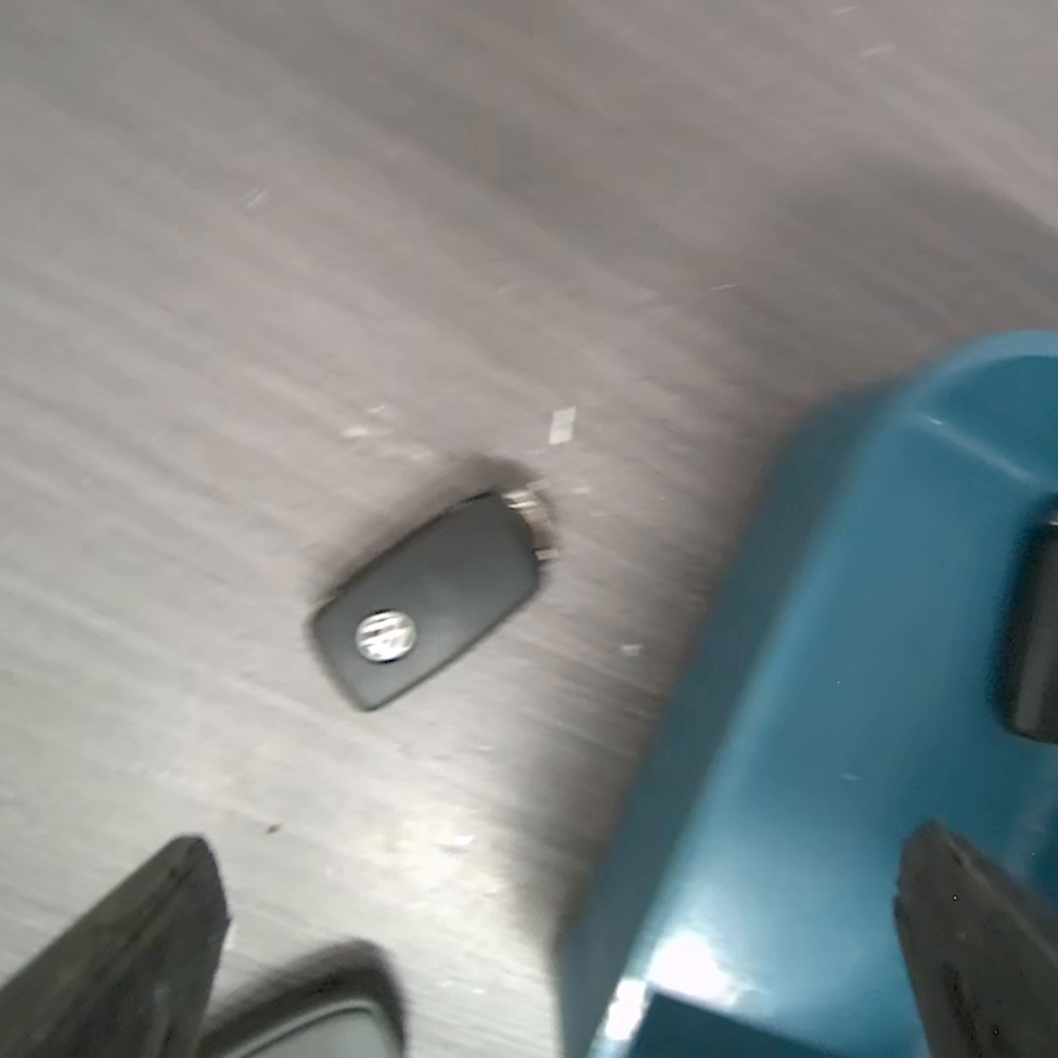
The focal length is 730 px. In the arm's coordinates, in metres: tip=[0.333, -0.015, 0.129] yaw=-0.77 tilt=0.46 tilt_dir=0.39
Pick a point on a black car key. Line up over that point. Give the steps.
Black car key: at (421, 603)
Going straight down, the gripper lands at: (473, 647)
Offset right in the picture ≈ -0.014 m
Offset up in the picture ≈ 0.012 m
Picture right, in the arm's axes = (cos(yaw), sin(yaw)) = (cos(-0.77), sin(-0.77)) = (0.718, -0.696)
Picture up, in the arm's axes = (-sin(yaw), cos(yaw)) = (0.696, 0.718)
Move = offset right × picture right + offset up × picture up = -0.014 × (0.718, -0.696) + 0.012 × (0.696, 0.718) = (-0.002, 0.018) m
Goal = tip + move = (0.333, -0.015) + (-0.002, 0.018) = (0.331, 0.003) m
Distance to move = √((-0.002)² + 0.018²) = 0.018 m
Lined up to begin with (within 0.02 m)? 0.018 < 0.02, so yes
